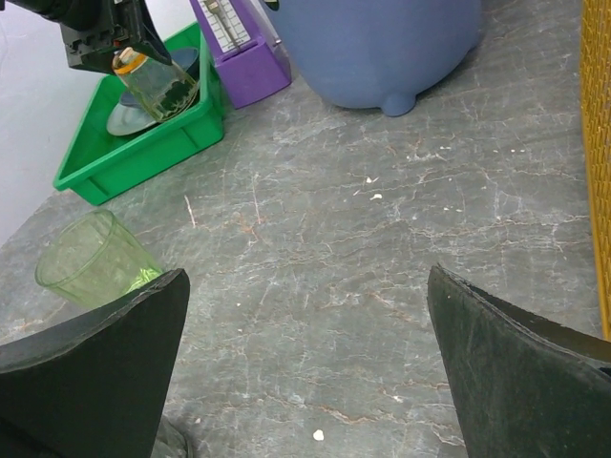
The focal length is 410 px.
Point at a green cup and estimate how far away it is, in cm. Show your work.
Pixel: (96, 264)
Opposite edges: (62, 297), (131, 234)
Apparent span = √((131 - 62)² + (297 - 234)²) = 93 px
Actual span ≈ 7.5 cm
Distance from the camera = focal length × actual span / apparent span = 410 × 7.5 / 93 = 33.1 cm
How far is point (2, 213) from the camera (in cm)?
70.4
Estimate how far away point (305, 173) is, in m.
0.44
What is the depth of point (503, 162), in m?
0.34
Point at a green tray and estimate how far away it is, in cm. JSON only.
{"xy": [111, 162], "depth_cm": 53.6}
